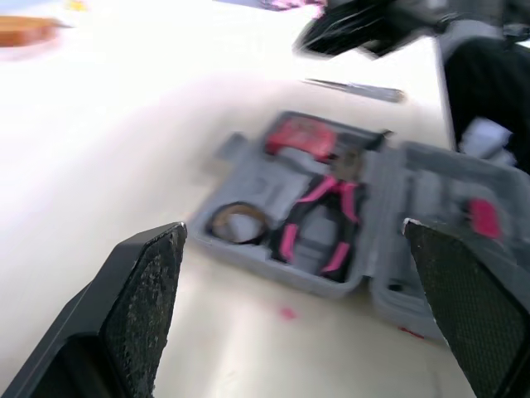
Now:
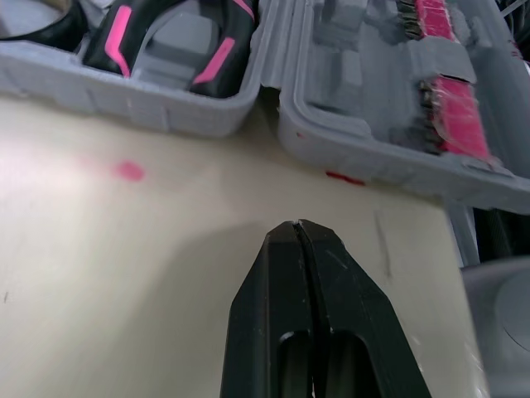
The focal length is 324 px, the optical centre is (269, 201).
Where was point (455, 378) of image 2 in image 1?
out of view
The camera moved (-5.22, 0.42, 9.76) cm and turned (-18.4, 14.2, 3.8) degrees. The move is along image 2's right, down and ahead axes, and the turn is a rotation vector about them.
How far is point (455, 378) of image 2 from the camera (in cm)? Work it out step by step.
In image 1: out of view, so can't triangulate
Depth by eye ~ 9.1 cm
